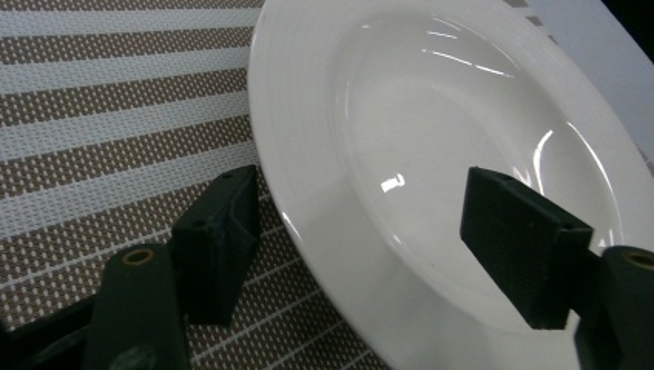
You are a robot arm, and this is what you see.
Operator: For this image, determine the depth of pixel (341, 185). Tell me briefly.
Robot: Close to 10.3cm.
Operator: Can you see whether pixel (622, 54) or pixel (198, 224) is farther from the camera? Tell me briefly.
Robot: Farther: pixel (622, 54)
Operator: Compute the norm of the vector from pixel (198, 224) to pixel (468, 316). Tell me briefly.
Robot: Around 8.8cm, point to point.
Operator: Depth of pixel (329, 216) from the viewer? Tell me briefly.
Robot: Estimated at 9.3cm.
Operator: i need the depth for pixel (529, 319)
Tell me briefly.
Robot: Approximately 7.3cm.
